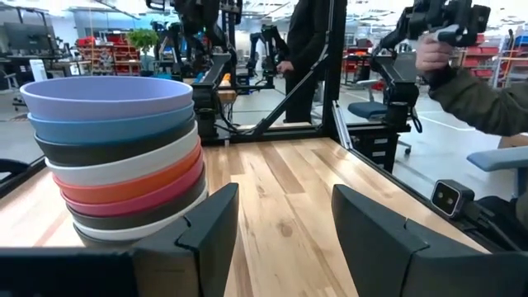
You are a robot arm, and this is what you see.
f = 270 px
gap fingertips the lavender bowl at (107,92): 11.7 inches.
